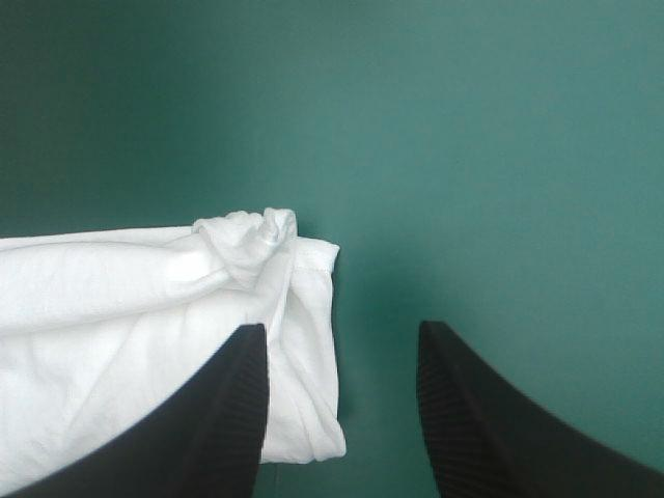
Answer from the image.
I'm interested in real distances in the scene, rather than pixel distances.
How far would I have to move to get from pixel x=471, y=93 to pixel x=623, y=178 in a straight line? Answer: 0.085 meters
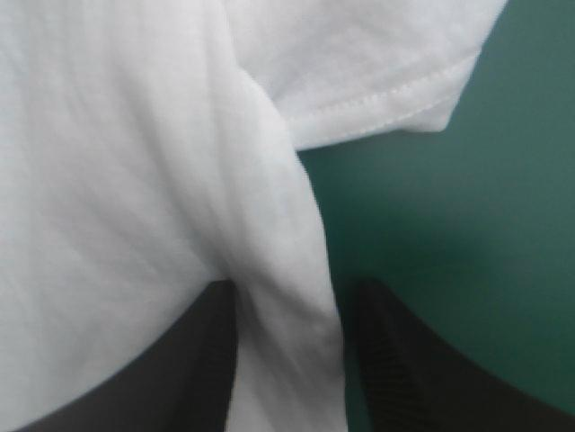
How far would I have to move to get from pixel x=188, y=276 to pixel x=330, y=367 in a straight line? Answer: 0.044 meters
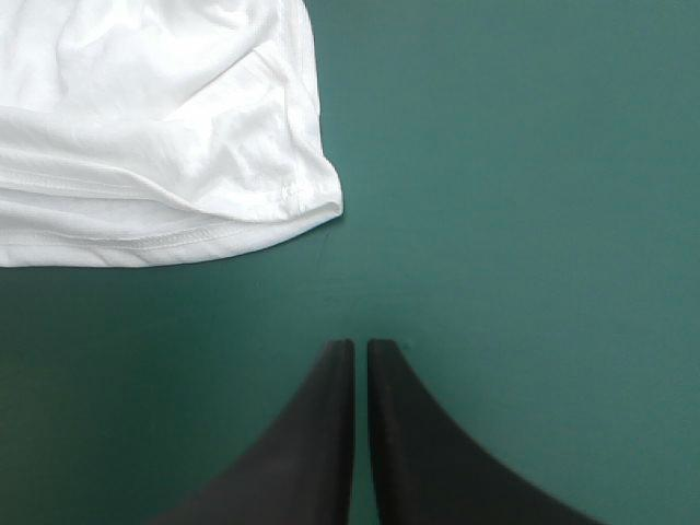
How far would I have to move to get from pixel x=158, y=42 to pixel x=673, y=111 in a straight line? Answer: 0.270 meters
